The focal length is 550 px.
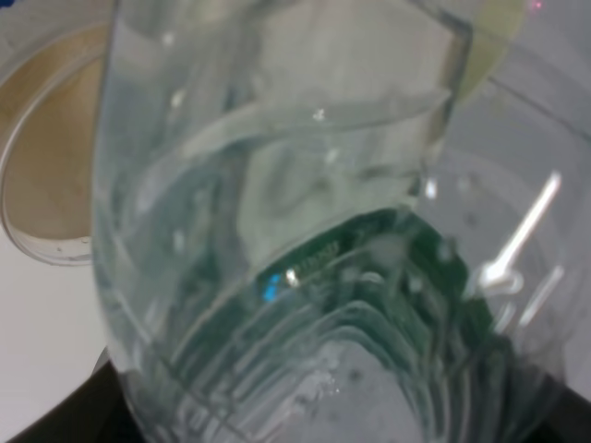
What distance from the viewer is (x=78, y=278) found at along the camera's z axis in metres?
0.34

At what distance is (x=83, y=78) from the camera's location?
0.20 meters

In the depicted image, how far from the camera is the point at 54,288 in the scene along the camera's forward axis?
32.6 cm

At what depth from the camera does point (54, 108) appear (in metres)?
0.20

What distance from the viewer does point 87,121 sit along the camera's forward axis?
206mm

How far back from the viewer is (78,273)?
1.101ft

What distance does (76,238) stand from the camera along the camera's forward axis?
0.18m

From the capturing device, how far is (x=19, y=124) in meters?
0.13

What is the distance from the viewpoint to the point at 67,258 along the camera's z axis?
0.564 feet

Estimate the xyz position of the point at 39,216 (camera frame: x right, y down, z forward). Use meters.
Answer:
(-0.078, -0.003, 0.171)
